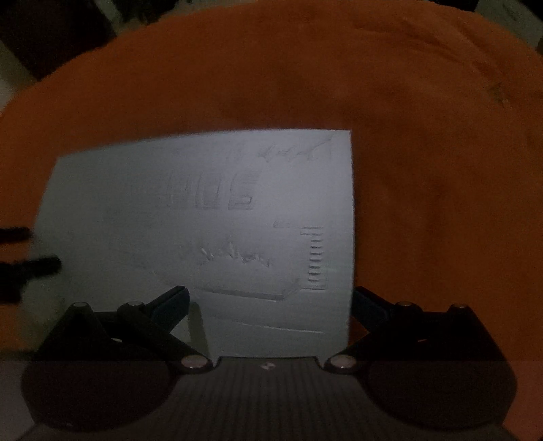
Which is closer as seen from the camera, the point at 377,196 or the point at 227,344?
the point at 227,344

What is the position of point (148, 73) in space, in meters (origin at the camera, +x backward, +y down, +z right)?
(-0.347, -0.278, -0.207)

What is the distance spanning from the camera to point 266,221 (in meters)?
0.132

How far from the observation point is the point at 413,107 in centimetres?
22.9

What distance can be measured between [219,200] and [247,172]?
2.2 cm

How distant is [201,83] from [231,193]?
25.9cm

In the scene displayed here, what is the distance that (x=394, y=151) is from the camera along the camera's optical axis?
0.217m

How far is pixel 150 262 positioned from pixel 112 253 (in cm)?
3.8

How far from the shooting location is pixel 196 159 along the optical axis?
15.2 centimetres

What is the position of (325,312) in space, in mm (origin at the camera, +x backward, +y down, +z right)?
(-114, 39, 28)

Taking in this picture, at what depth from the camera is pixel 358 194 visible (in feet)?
0.690

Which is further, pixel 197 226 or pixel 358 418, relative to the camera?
pixel 197 226

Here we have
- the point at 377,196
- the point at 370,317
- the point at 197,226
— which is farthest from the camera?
the point at 377,196

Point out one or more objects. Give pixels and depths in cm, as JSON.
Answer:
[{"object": "orange cloth", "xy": [441, 169], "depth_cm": 20.1}]

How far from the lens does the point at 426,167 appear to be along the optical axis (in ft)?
0.673

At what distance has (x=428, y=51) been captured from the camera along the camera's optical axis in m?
0.254

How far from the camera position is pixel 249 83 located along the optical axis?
0.939 feet

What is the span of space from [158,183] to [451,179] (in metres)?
0.256
